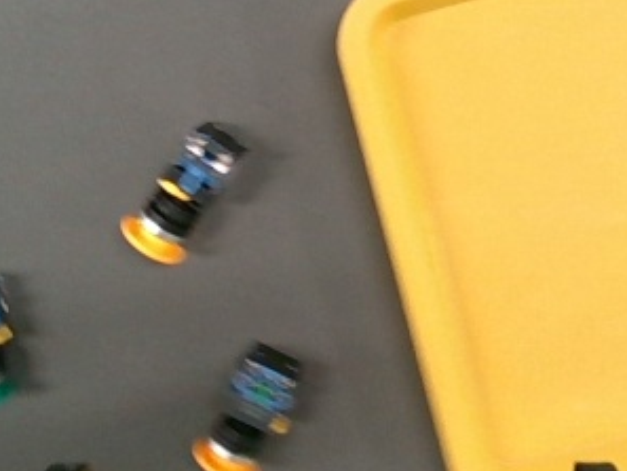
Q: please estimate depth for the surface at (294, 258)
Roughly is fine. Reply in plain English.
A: The depth at the surface at (294, 258) is 20 in.
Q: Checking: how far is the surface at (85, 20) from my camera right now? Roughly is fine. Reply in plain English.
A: The depth at the surface at (85, 20) is 18 in.
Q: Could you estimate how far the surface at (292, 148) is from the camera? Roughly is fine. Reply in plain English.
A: Along the camera's viewing axis, the surface at (292, 148) is 19 in out.
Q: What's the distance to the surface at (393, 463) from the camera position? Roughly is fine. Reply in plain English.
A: The surface at (393, 463) appears at a camera distance of 21 in.
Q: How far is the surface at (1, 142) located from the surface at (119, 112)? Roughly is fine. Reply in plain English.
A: The 3D distance between the surface at (1, 142) and the surface at (119, 112) comes to 3 in.
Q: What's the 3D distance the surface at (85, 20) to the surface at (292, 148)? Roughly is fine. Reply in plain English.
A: As the crow flies, the surface at (85, 20) to the surface at (292, 148) is 5 in.
